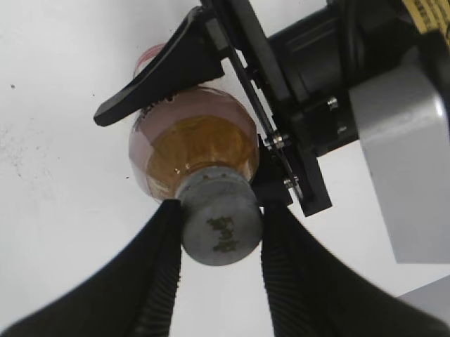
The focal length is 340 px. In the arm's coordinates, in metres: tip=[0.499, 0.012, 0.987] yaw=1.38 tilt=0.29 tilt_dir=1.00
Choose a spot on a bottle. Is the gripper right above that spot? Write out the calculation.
Bottle: at (194, 143)
Where the gripper would land: (223, 227)
Error right in the image ≈ -0.003 m
Error up in the image ≈ 0.018 m
Image right, in the arm's axes = (cos(yaw), sin(yaw)) = (cos(1.38), sin(1.38)) = (0.190, 0.982)
Image up, in the arm's axes = (-sin(yaw), cos(yaw)) = (-0.982, 0.190)
Move = error right × image right + error up × image up = -0.003 × (0.190, 0.982) + 0.018 × (-0.982, 0.190) = (-0.018, 0.000) m
Goal = tip + move = (0.499, 0.012) + (-0.018, 0.000) = (0.481, 0.012) m
Length of the move = √((-0.018)² + 0.000²) = 0.018 m
Lined up (within 0.02 m)? 0.018 < 0.02, so yes
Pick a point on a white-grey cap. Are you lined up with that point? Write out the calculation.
White-grey cap: at (222, 222)
Where the gripper would land: (223, 227)
Error right in the image ≈ -0.003 m
Error up in the image ≈ 0.009 m
Image right, in the arm's axes = (cos(yaw), sin(yaw)) = (cos(1.38), sin(1.38)) = (0.190, 0.982)
Image up, in the arm's axes = (-sin(yaw), cos(yaw)) = (-0.982, 0.190)
Move = error right × image right + error up × image up = -0.003 × (0.190, 0.982) + 0.009 × (-0.982, 0.190) = (-0.009, -0.001) m
Goal = tip + move = (0.499, 0.012) + (-0.009, -0.001) = (0.490, 0.011) m
Length of the move = √((-0.009)² + (-0.001)²) = 0.009 m
Lined up (within 0.02 m)? 0.009 < 0.02, so yes
